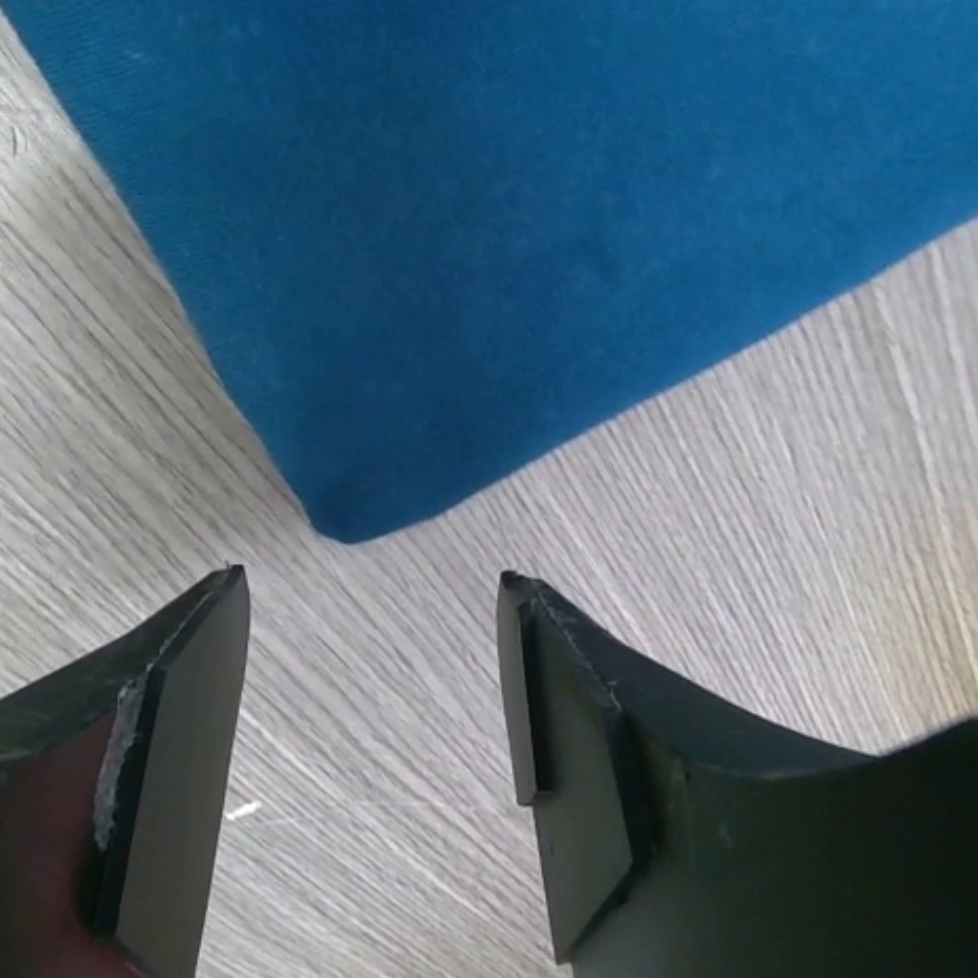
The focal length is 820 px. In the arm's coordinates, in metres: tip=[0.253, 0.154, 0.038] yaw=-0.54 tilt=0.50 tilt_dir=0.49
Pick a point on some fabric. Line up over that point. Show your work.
Fabric: at (456, 223)
Where the gripper would land: (349, 537)
Error right in the picture ≈ 0.017 m
Error up in the picture ≈ 0.063 m
Picture right, in the arm's axes = (cos(yaw), sin(yaw)) = (cos(-0.54), sin(-0.54)) = (0.858, -0.514)
Picture up, in the arm's axes = (-sin(yaw), cos(yaw)) = (0.514, 0.858)
Move = error right * picture right + error up * picture up = 0.017 * (0.858, -0.514) + 0.063 * (0.514, 0.858) = (0.047, 0.045) m
New position = tip + move = (0.253, 0.154) + (0.047, 0.045) = (0.300, 0.199) m
Distance to move = sqrt(0.047^2 + 0.045^2) = 0.065 m
Lined up before moving (within 0.02 m)? 0.065 >= 0.02, so no
